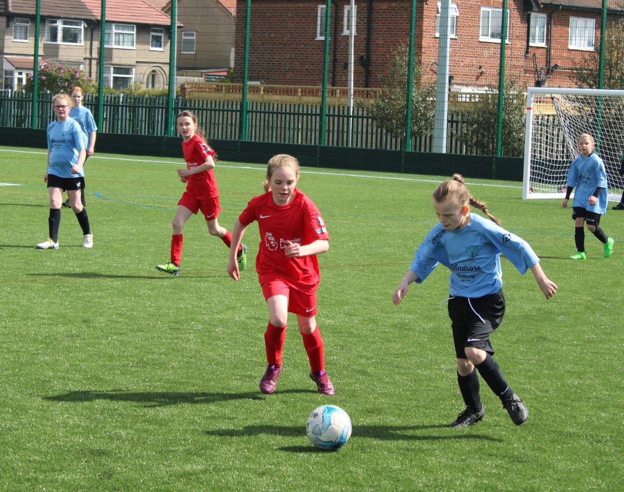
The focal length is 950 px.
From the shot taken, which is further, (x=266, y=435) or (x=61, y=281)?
(x=61, y=281)

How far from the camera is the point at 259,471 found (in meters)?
4.45

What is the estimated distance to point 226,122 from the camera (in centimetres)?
2939

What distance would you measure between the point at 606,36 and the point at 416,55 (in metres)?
9.24

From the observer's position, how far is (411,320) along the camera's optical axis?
7.96m

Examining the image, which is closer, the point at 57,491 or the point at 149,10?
the point at 57,491

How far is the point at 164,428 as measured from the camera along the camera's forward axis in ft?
16.5

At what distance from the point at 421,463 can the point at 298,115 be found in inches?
962

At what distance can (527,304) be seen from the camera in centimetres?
882

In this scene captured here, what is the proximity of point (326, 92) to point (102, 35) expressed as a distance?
25.0 feet

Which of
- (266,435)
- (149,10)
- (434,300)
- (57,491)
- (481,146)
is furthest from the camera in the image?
(149,10)

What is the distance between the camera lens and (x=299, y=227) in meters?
5.81

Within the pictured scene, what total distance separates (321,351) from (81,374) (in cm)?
155

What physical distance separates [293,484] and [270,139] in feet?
82.0

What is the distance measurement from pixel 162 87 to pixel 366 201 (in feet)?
91.4

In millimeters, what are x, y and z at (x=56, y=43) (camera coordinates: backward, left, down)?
(-40781, 10947, -8664)

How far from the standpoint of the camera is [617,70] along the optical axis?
85.7 feet

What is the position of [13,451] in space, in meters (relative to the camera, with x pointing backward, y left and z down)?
(-4.61, 1.45, 1.00)

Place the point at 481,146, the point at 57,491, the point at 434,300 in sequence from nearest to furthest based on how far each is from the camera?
the point at 57,491 < the point at 434,300 < the point at 481,146

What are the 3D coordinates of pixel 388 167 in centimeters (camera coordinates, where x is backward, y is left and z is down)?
(-2662, -214, -221)

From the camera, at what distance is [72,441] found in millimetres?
4793

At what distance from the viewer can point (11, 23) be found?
46938 millimetres

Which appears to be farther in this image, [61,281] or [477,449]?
[61,281]
